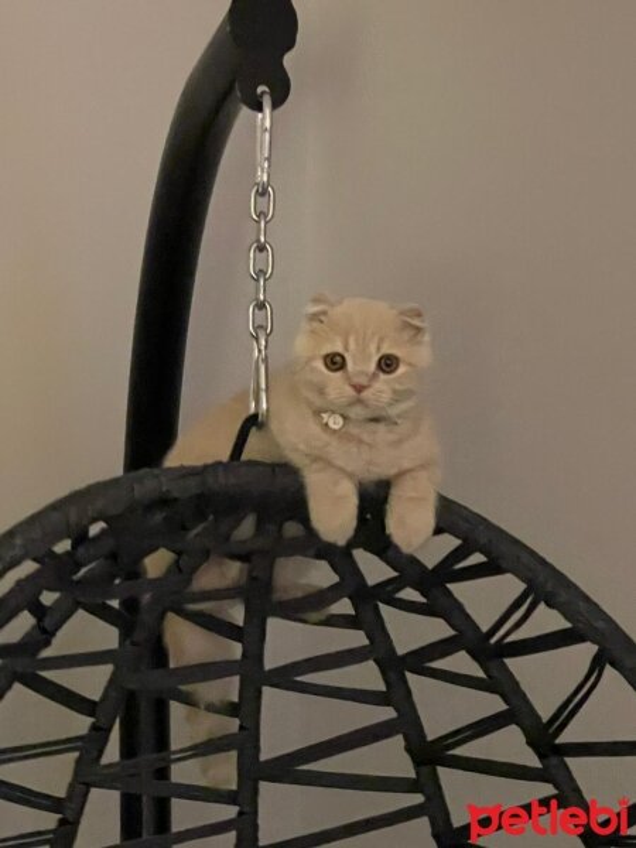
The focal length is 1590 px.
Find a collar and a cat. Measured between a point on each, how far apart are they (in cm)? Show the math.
Collar: pixel (342, 420), depth ≈ 108.7 cm
Cat: pixel (330, 451), depth ≈ 107.9 cm
Gap in the image plane ≈ 2.3 cm
Depth gap = 108.7 − 107.9 = 0.8 cm
Total distance = √(gap in the image plane² + depth gap²) = √(2.3² + 0.8²) = 2.4 cm
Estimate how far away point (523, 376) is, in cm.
142.0
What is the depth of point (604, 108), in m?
1.341
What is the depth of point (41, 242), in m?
1.405
